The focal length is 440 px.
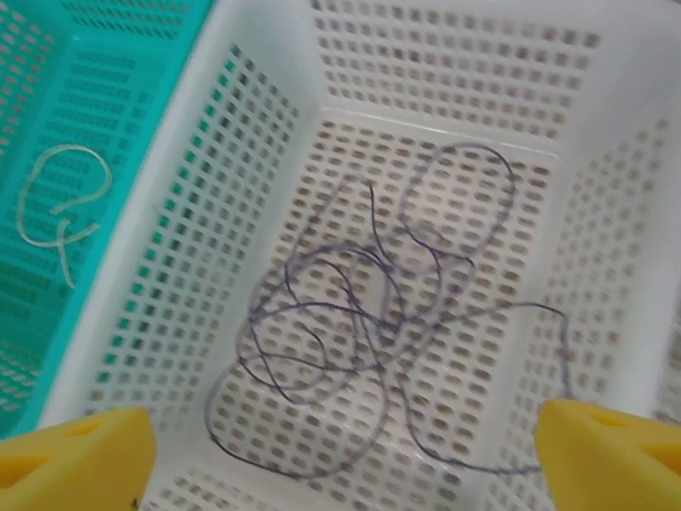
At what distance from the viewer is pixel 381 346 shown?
0.29 metres

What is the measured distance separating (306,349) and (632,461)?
25.1 centimetres

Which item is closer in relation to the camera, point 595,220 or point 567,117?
point 595,220

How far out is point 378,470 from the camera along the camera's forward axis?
278 millimetres

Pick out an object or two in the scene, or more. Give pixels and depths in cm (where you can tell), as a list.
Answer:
- whitish cable (58, 208)
- white basket (260, 56): 28.4 cm

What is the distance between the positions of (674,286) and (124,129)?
0.41m

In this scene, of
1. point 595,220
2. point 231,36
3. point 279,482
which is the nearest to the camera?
point 595,220

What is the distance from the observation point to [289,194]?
1.091 ft

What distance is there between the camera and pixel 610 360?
7.25 inches

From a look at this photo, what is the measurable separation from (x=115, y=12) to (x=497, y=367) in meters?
0.42

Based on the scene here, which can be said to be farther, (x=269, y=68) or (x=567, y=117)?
(x=269, y=68)

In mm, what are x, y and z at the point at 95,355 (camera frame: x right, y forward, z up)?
(-133, 236, -55)

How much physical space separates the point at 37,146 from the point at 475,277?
40.7 cm

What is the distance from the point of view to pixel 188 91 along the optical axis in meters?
0.25

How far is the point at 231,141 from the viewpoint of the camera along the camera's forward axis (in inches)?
11.22

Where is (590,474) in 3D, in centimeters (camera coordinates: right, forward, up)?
(4.4, 7.6, -3.8)

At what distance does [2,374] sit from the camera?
0.33 meters

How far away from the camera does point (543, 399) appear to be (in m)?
0.23
